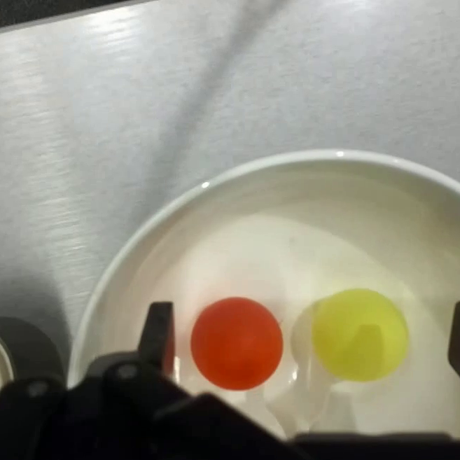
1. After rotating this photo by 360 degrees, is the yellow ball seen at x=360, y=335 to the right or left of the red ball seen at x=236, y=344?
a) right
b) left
a
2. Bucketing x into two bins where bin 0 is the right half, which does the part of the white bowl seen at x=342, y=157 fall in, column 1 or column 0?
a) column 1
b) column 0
b
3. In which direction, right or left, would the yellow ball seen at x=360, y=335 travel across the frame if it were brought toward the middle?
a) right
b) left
b
